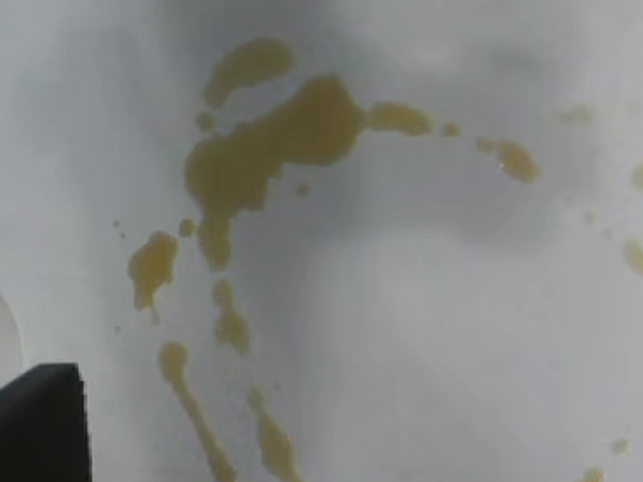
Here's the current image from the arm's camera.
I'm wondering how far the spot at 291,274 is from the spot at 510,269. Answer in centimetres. I get 7.4 cm.
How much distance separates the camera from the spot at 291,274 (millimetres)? It's about 295 mm away.
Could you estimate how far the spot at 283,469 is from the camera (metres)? Estimated at 0.303 m.
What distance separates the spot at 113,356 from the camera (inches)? Roughly 12.8 in from the viewpoint.
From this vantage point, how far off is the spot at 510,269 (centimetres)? Maybe 26.6 cm.
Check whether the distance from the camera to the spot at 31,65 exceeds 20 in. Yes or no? no
